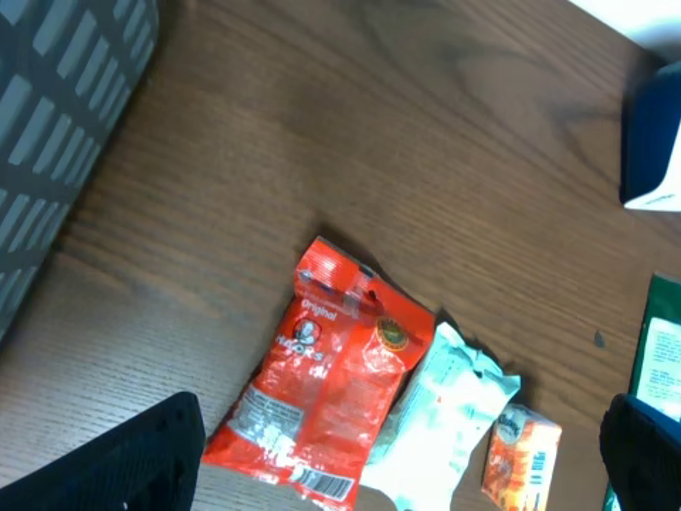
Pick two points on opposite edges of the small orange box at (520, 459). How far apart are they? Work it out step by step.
True size ≈ 5.2 cm
Edge pixels: (488, 452), (552, 466)
Size in pixels = √((552 - 488)² + (466 - 452)²) = 66 px
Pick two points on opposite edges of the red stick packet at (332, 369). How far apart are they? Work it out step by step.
True size ≈ 15.2 cm
Edge pixels: (276, 483), (379, 277)
Size in pixels = √((379 - 276)² + (483 - 277)²) = 230 px
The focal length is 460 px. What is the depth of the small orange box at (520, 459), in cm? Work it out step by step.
Depth = focal length · true size / size in pixels = 460 · 5.2 / 66 = 36.2 cm
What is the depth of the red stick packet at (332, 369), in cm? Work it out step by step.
Depth = focal length · true size / size in pixels = 460 · 15.2 / 230 = 30.4 cm
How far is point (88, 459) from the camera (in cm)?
6.5
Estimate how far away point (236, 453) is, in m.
0.294
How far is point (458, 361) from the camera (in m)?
0.346
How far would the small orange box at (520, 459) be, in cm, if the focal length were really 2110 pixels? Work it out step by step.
Depth = focal length · true size / size in pixels = 2110 · 5.2 / 66 = 166.2 cm
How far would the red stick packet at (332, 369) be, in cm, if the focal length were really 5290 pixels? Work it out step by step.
Depth = focal length · true size / size in pixels = 5290 · 15.2 / 230 = 349.6 cm
